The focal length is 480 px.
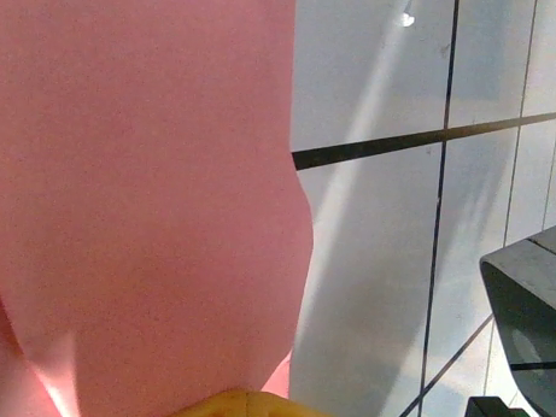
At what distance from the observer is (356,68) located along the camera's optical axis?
115mm

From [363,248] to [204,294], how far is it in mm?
63

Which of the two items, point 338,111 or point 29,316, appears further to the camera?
point 338,111

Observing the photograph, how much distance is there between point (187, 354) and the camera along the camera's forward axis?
0.078 m

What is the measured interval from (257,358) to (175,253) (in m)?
0.032

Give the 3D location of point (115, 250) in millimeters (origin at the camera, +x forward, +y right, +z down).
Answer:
(65, -23, 6)

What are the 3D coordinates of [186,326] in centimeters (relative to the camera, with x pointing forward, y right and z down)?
(7.7, -1.5, 1.9)

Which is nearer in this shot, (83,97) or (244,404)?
(83,97)

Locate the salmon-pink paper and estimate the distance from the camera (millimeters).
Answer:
(128, 191), 66 millimeters

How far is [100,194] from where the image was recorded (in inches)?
2.47

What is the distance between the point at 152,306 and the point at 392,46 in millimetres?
93

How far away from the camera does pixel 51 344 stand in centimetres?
6.0

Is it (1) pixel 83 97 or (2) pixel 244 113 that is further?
(2) pixel 244 113

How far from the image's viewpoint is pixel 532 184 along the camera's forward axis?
0.955 ft

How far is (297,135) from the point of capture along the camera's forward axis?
3.95 inches

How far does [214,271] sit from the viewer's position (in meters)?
0.080

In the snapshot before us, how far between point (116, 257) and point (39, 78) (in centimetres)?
2.5

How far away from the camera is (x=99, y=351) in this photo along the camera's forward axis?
0.214 ft
